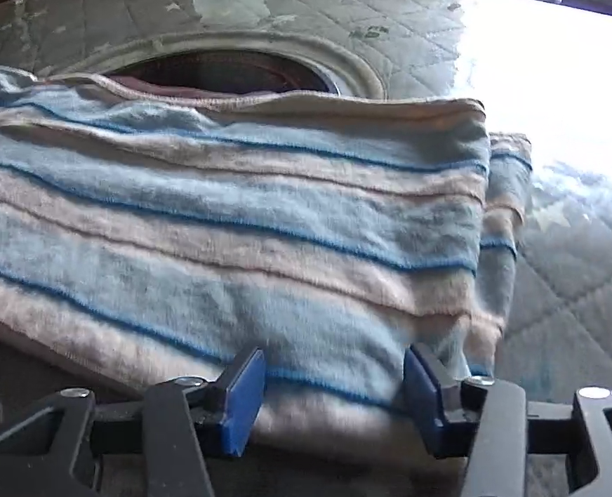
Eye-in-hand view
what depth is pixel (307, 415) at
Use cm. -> 15.5 centimetres.
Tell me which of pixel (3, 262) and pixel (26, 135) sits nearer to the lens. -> Pixel (3, 262).
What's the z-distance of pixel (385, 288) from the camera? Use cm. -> 18.9 centimetres.
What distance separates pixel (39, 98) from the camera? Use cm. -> 33.3 centimetres.
